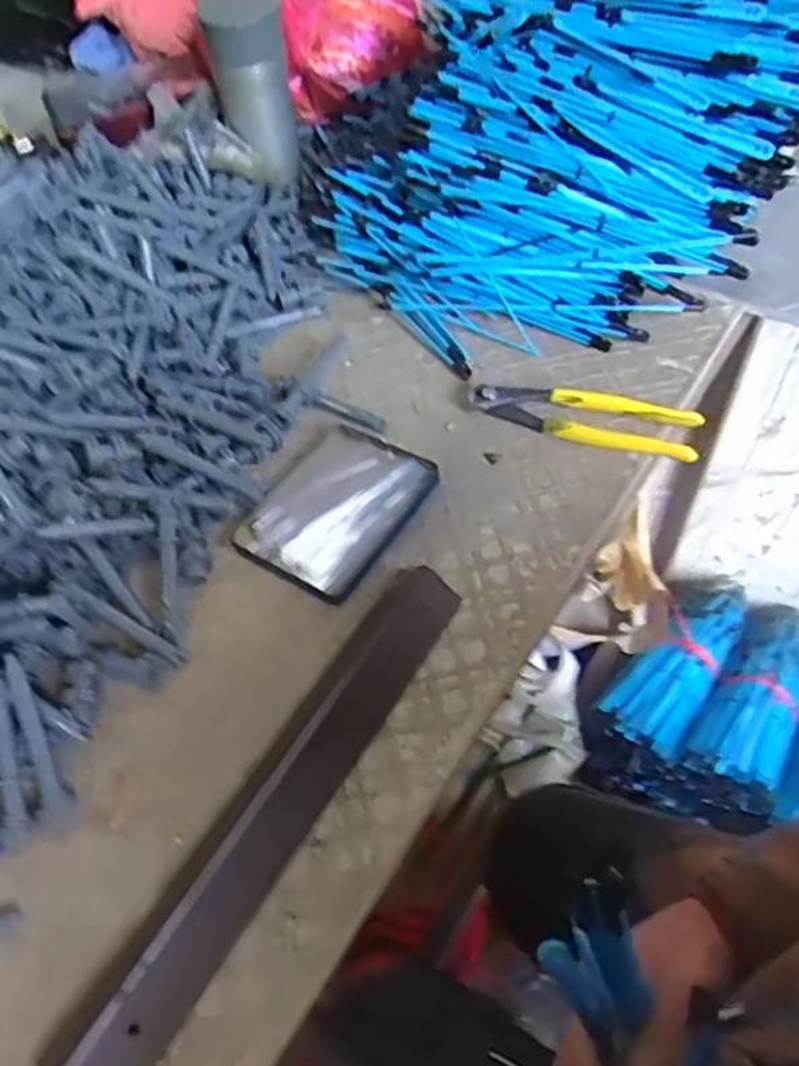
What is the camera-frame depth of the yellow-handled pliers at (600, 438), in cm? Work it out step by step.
Edges: (472, 389), (697, 428)
Physical size parallel to the image plane: about 16.8 cm
Size in pixels = sqrt((697 - 472)^2 + (428 - 389)^2) = 228 px
Focal length: about 770 px
Distance = focal length * physical size / size in pixels = 770 * 16.8 / 228 = 56.7 cm
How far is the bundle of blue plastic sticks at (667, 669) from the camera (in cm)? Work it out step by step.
Edges: (721, 589), (633, 742)
Physical size parallel to the image plane: about 24.8 cm
Size in pixels = sqrt((721 - 633)^2 + (742 - 589)^2) = 177 px
Distance = focal length * physical size / size in pixels = 770 * 24.8 / 177 = 107.9 cm
